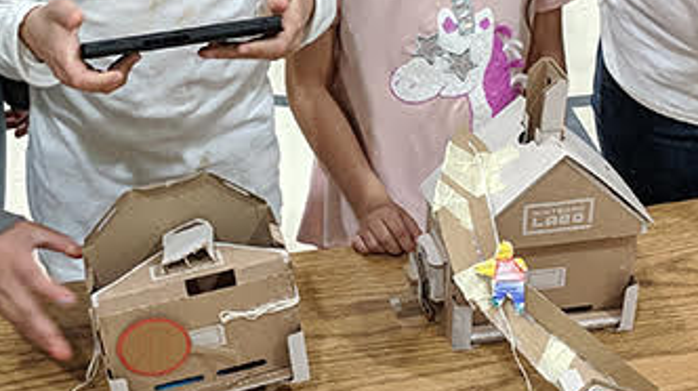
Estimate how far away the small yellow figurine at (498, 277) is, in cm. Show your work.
Edges: (501, 241), (501, 307)
Physical span ≈ 5.7 cm
Span in the image = 307 − 241 = 66 px
Focal length ≈ 1160 px
Distance = focal length × physical span ÷ span in the image = 1160 × 5.7 ÷ 66 = 100.2 cm
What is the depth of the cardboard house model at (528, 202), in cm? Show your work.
Edges: (551, 68), (455, 349)
Physical span ≈ 27.3 cm
Span in the image = √((551 − 455)² + (349 − 68)²) = 297 px
Distance = focal length × physical span ÷ span in the image = 1160 × 27.3 ÷ 297 = 106.6 cm
